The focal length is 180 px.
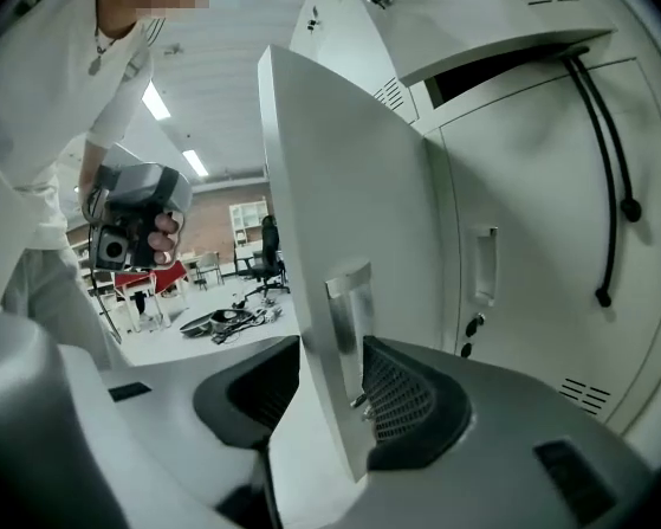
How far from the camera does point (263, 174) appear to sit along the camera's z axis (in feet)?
14.53

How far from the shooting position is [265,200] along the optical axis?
182.92 inches

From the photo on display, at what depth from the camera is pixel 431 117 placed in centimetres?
19.1

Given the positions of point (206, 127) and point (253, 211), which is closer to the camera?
point (206, 127)

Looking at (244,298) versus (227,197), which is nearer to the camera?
(244,298)

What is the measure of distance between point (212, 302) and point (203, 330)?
1116 mm

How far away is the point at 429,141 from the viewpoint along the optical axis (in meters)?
0.21

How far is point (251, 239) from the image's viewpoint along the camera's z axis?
463.6cm

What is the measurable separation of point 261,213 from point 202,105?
122.63 inches

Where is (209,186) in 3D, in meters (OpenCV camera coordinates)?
(-3.231, -2.042, 3.979)

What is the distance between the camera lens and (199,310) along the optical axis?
2127 mm

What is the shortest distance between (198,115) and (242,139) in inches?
43.60

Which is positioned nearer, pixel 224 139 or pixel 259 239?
pixel 224 139

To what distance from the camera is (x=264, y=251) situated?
7.508 ft

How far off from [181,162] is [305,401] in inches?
182.37

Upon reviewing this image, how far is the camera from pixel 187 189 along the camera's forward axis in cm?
12.8

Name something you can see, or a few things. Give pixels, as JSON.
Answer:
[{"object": "locker door", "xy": [330, 184]}]

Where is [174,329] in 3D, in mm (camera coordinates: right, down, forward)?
(-1765, 769, 1607)
